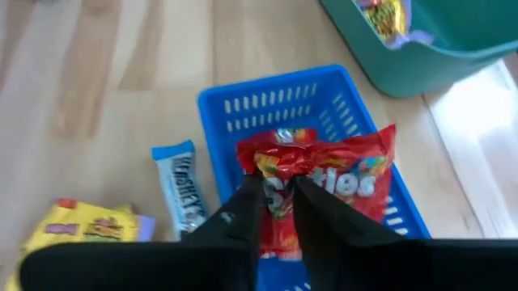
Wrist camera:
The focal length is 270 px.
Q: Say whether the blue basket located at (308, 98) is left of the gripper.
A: no
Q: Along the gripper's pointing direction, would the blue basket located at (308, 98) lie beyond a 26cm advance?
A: no
